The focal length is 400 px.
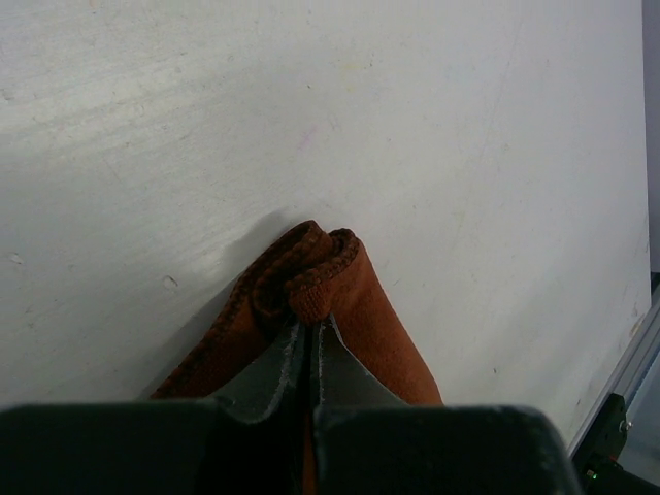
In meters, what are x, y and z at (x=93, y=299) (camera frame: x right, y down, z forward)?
(-0.073, 0.015, 0.120)

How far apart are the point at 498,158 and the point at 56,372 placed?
0.782 ft

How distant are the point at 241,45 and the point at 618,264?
41.5cm

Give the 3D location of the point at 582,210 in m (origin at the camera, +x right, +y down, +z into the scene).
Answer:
(0.201, -0.033, 0.326)

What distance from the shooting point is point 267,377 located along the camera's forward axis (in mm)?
86

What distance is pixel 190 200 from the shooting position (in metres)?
0.13

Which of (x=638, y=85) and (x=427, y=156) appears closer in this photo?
(x=427, y=156)

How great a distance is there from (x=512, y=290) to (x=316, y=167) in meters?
0.18

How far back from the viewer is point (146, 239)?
127 mm

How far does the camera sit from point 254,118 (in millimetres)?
144

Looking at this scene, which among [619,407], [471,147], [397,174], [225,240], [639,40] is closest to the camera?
[225,240]

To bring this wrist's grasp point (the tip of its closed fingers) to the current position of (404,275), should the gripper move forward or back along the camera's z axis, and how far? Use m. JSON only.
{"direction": "forward", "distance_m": 0.055}

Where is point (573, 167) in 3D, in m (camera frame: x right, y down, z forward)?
(0.183, -0.064, 0.307)

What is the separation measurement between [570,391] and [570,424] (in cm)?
3.7

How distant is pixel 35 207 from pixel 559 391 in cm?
38.6

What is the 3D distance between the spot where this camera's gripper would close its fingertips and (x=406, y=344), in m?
0.04

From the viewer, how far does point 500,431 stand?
0.03 metres

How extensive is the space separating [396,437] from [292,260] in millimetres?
112

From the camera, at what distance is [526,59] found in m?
0.25

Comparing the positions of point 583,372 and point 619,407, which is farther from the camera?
point 619,407

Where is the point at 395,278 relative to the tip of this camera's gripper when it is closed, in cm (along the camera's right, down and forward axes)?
(3.7, -1.1, 5.1)

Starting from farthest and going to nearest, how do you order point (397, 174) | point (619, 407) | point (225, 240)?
point (619, 407) > point (397, 174) > point (225, 240)

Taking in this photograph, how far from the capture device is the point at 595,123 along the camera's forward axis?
323mm

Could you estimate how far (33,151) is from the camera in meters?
0.11

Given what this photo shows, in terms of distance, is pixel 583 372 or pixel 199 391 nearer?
pixel 199 391

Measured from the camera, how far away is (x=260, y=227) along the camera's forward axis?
5.95 inches

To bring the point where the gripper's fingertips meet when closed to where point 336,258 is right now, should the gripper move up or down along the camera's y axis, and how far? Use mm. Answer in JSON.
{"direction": "up", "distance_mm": 22}
